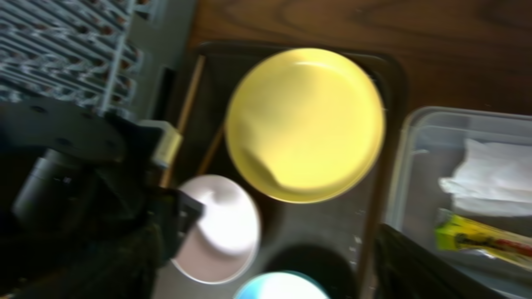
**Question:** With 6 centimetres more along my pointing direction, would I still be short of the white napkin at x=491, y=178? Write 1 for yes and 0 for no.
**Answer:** 1

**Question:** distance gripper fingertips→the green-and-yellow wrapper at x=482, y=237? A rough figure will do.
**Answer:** roughly 27 centimetres

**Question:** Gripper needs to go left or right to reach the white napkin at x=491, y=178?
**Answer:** My answer: right.

